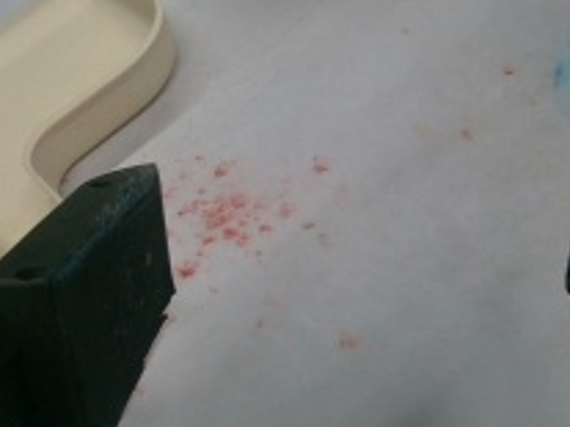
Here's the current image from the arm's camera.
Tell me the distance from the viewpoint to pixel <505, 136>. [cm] 17.6 centimeters from the camera.
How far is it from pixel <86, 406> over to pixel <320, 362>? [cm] Estimated: 8.0 centimeters.
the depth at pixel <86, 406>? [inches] About 3.1 inches from the camera.
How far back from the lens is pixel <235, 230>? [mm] Looks like 181 millimeters.
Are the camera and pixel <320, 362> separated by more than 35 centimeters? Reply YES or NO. NO
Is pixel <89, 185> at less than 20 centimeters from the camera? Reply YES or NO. YES
